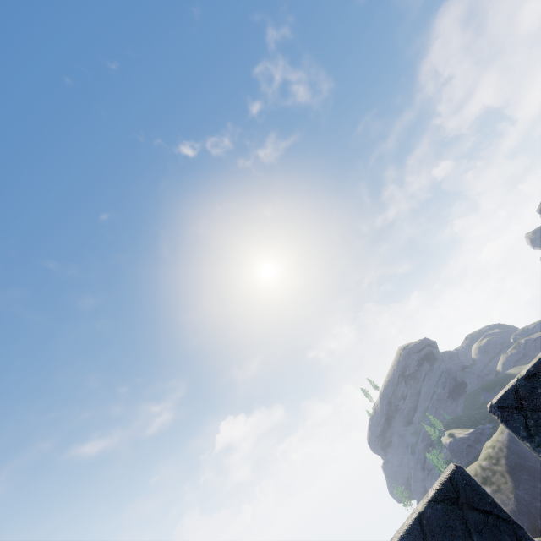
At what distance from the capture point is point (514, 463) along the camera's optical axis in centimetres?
7862

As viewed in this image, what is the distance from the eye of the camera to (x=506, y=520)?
5.06 feet

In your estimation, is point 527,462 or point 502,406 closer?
point 502,406

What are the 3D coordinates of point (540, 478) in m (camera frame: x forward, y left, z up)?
(73.56, -73.45, -56.44)

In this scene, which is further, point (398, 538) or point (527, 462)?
point (527, 462)

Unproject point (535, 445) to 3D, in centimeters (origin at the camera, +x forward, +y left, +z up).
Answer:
(227, -222, -146)

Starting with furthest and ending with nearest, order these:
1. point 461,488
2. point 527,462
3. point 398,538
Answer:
point 527,462
point 461,488
point 398,538

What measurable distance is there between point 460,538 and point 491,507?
0.97 ft

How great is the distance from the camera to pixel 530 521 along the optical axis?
67.3 m

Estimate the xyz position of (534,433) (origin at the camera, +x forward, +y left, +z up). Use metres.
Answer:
(2.29, -2.24, -1.38)

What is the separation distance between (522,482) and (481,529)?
4502 inches

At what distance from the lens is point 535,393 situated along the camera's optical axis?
2367 millimetres

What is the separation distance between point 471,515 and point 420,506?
0.90 feet

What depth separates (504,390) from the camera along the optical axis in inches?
98.5

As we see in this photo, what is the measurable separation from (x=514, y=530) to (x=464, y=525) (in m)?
0.28

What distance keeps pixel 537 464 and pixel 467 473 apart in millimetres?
117794

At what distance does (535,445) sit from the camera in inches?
89.2

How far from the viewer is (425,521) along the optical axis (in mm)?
1501

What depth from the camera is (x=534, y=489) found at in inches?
2827

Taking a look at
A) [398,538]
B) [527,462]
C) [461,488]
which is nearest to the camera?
[398,538]

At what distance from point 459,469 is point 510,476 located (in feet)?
378

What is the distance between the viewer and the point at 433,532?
1468 mm

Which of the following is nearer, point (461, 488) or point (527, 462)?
point (461, 488)
